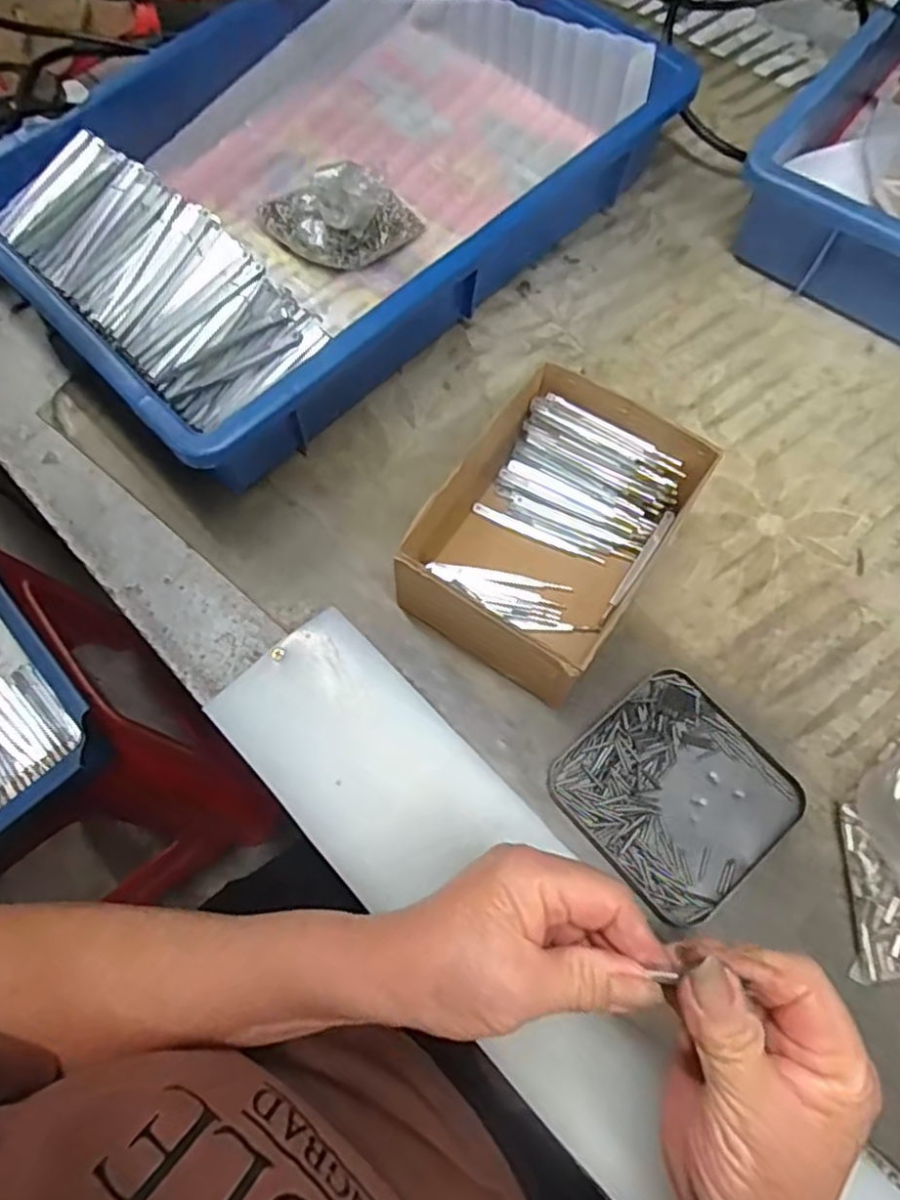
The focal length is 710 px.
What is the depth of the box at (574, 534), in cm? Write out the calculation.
Edges: (627, 399), (463, 650)
Physical size ≈ 16.7 cm
Size in the image = √((627 - 463)² + (650 - 399)²) = 300 px
Depth = focal length × physical size / size in the image = 710 × 16.7 / 300 = 39.5 cm
